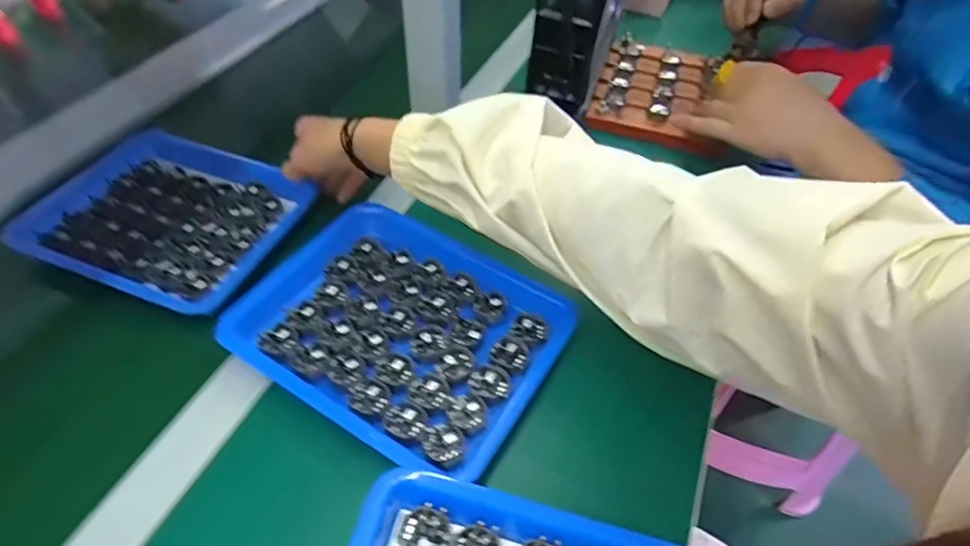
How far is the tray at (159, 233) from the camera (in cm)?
50.8
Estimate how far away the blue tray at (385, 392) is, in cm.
41.9
